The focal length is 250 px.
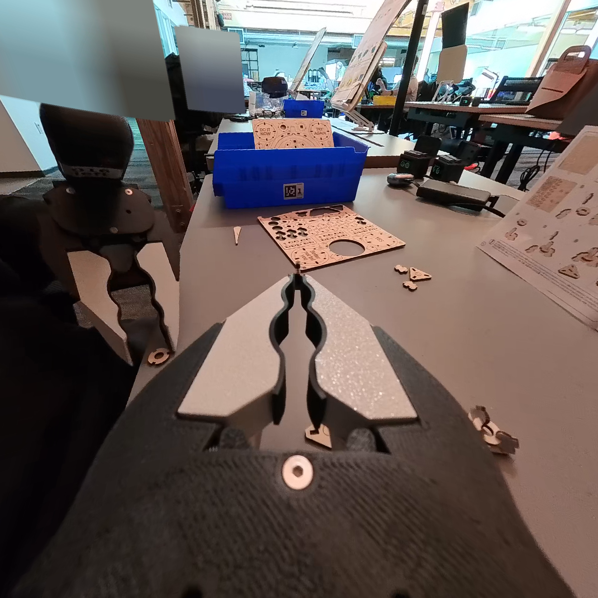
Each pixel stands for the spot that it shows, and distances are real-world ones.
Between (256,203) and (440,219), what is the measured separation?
13.79 inches

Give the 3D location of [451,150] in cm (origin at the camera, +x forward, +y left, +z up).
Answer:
(251.6, -153.2, 149.1)

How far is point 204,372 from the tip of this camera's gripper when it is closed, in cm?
9.0

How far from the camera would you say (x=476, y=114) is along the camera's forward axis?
1998 mm

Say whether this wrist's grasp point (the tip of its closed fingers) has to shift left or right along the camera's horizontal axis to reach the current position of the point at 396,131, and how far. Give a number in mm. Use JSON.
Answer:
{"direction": "right", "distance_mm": 569}

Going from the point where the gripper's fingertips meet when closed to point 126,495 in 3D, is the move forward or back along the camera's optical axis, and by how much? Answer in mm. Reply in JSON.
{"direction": "back", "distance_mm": 103}

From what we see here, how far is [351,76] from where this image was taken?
110.9 cm

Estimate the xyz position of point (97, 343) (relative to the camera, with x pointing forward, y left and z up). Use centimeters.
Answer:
(23.6, 18.9, -4.2)

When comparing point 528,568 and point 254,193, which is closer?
point 528,568

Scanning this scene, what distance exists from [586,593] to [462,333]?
0.558 feet

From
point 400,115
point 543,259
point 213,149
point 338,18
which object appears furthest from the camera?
point 338,18

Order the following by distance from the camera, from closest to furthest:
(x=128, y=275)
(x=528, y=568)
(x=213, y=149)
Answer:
1. (x=528, y=568)
2. (x=128, y=275)
3. (x=213, y=149)

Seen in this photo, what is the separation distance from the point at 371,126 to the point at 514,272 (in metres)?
1.118

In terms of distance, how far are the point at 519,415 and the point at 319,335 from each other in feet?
0.641

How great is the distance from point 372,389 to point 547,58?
7.183 metres

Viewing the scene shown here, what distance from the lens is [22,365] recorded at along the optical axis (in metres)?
0.186

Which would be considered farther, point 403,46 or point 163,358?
point 403,46

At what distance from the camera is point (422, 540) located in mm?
41

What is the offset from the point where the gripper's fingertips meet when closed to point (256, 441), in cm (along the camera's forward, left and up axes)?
(1.1, 2.8, -10.7)

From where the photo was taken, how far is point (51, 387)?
0.189 m

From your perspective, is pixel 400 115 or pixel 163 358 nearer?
pixel 163 358

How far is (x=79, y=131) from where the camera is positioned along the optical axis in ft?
0.490

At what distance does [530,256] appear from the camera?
0.324m

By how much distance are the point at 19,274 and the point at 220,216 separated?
0.279 m

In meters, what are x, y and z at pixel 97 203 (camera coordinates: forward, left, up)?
(0.213, 0.171, 0.081)

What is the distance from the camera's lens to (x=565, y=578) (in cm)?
12.5

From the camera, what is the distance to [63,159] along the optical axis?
6.76 inches
